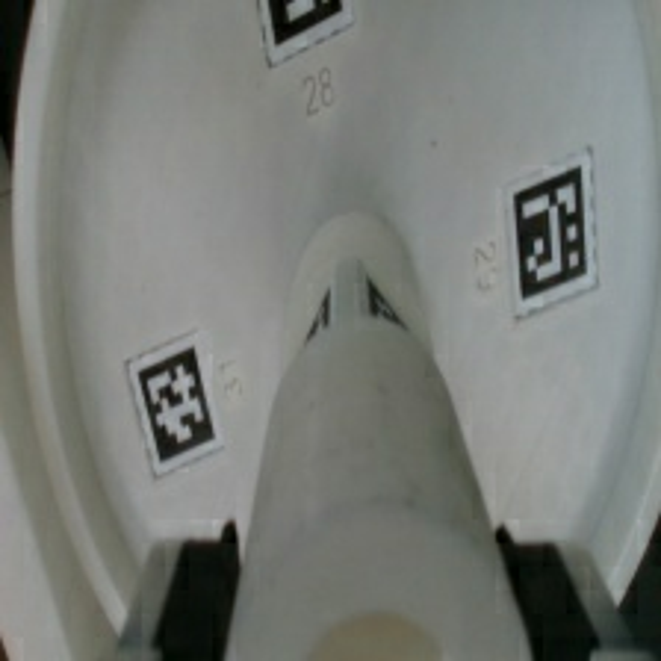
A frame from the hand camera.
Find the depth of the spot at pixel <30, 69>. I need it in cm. ~12.3 cm.
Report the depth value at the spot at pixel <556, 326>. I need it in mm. ~150 mm.
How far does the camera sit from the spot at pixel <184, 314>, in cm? ~15.0 cm.
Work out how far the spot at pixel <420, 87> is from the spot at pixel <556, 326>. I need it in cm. ~6.2 cm.
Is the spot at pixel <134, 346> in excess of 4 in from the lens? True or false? True.
